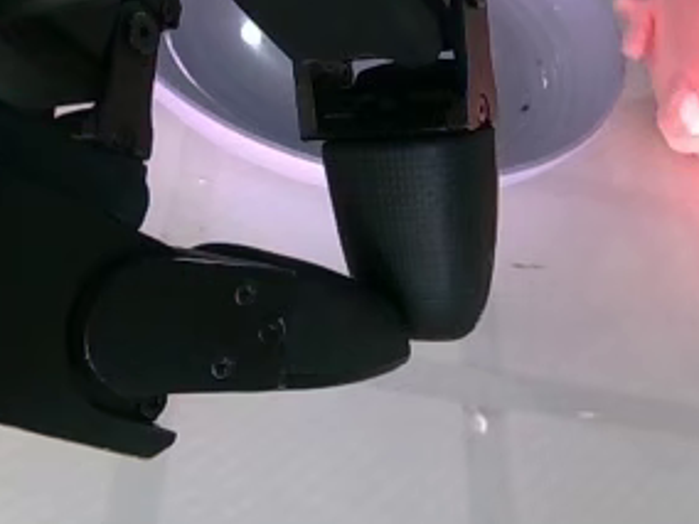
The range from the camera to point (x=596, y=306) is 12 inches.
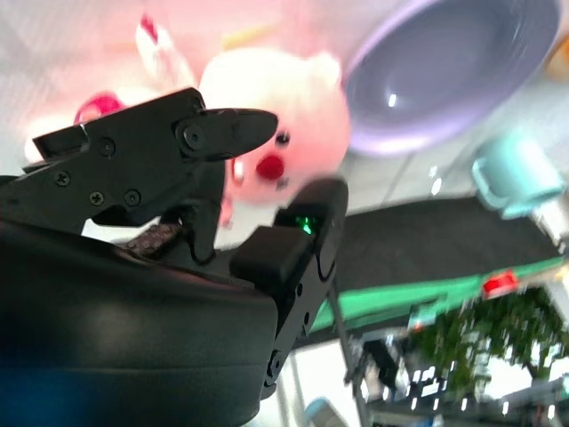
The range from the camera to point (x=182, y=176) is 3 inches.
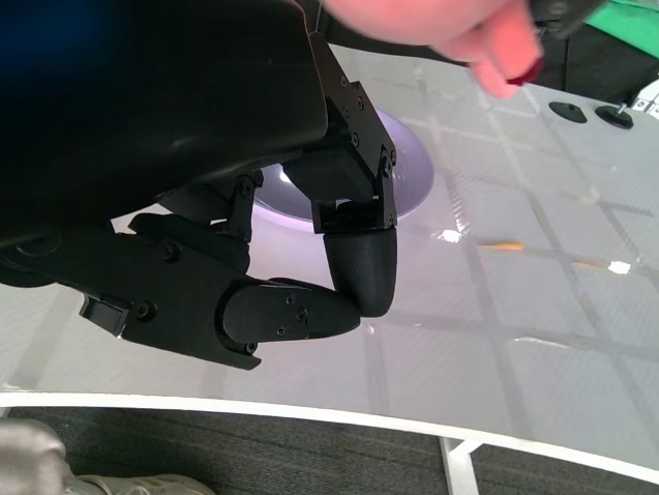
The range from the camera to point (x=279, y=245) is 11 inches.
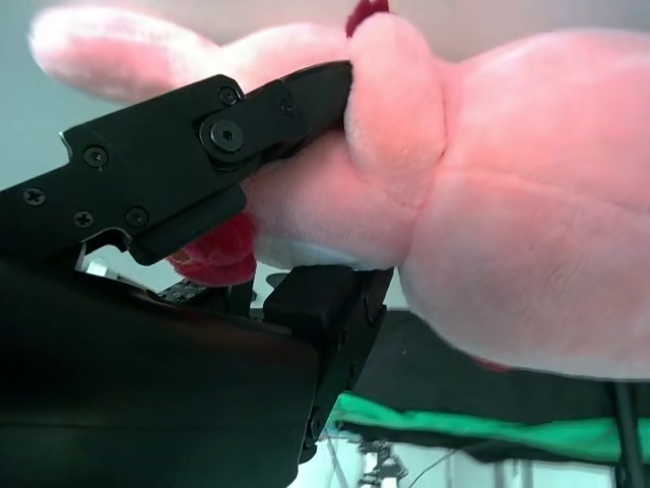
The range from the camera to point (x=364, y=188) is 4 inches.
